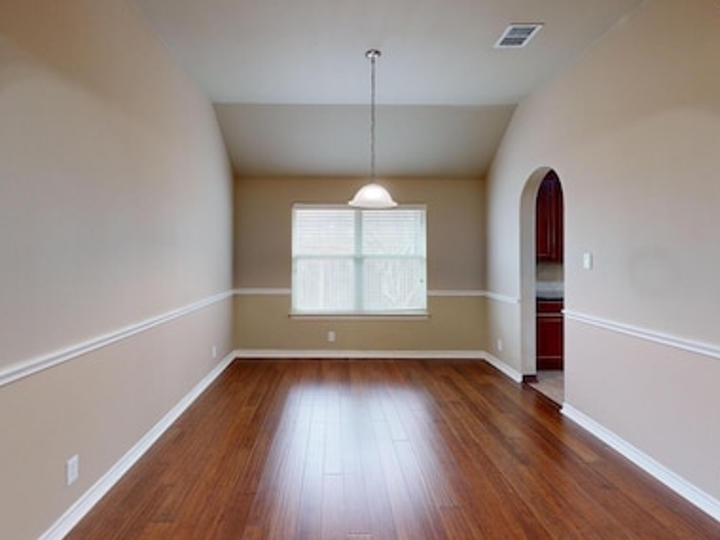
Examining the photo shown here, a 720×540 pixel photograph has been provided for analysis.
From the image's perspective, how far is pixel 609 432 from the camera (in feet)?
11.6

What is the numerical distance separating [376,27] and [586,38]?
4.88ft

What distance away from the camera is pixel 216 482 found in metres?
2.79

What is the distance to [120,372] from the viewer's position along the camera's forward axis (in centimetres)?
280

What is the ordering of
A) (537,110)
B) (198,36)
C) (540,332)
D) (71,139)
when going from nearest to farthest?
(71,139)
(198,36)
(537,110)
(540,332)

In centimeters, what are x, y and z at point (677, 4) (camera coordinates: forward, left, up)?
(269, -170, 144)

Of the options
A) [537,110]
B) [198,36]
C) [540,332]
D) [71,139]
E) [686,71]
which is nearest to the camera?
[71,139]

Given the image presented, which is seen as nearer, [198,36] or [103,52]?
[103,52]

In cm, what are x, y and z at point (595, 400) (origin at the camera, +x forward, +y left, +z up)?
(374, -171, -95)

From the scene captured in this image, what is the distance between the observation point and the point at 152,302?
10.8 feet

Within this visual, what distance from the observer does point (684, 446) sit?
2798 millimetres

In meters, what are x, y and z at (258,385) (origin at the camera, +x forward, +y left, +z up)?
(4.92, 1.03, -1.15)

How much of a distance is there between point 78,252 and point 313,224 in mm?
4153

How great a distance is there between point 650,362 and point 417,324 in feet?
11.3

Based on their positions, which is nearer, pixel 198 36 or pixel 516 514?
pixel 516 514

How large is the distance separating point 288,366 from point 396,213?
2.38 meters

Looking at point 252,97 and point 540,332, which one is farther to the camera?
point 540,332

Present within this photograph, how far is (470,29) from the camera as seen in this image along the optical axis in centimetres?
329

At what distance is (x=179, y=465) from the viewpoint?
118 inches

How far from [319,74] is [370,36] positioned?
0.84 meters

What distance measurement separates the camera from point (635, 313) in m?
3.25

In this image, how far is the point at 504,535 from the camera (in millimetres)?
2354

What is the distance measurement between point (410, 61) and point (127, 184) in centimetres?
234
